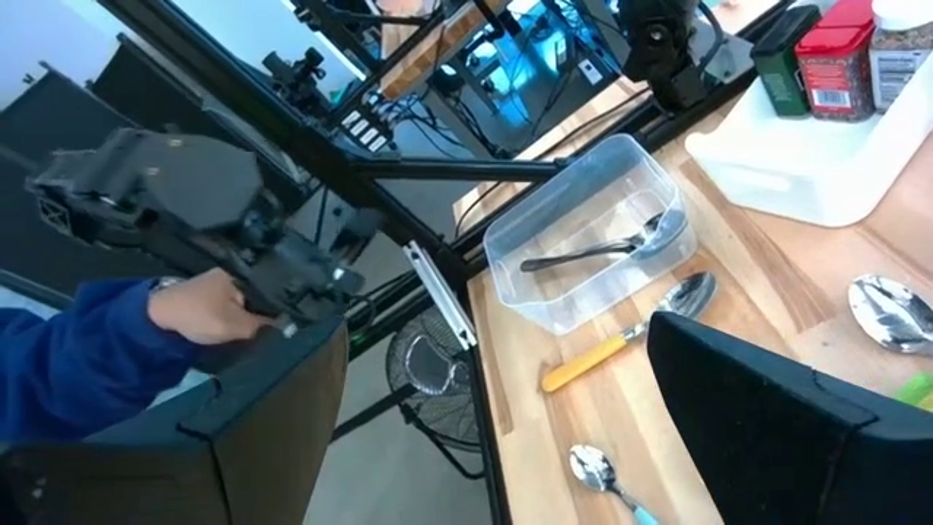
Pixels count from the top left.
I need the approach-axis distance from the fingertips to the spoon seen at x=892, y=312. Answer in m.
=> About 0.185 metres.
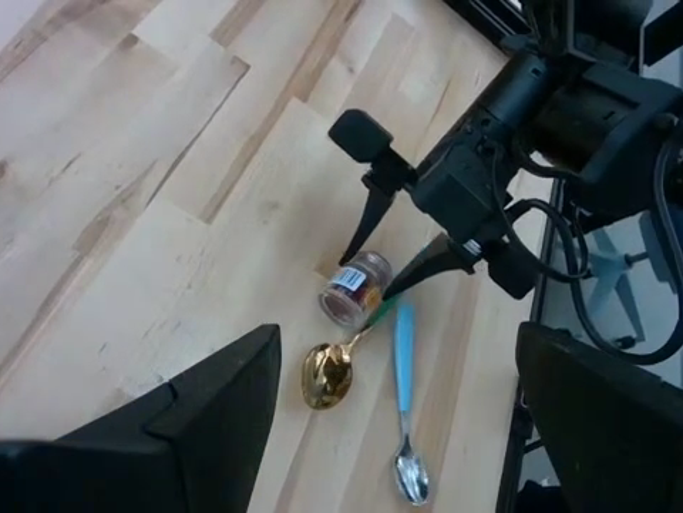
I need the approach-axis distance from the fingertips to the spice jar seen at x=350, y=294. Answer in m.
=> About 0.216 metres.
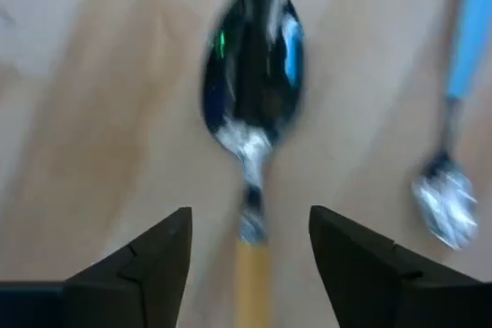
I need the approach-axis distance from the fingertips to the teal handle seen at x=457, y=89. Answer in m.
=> About 0.044 metres.
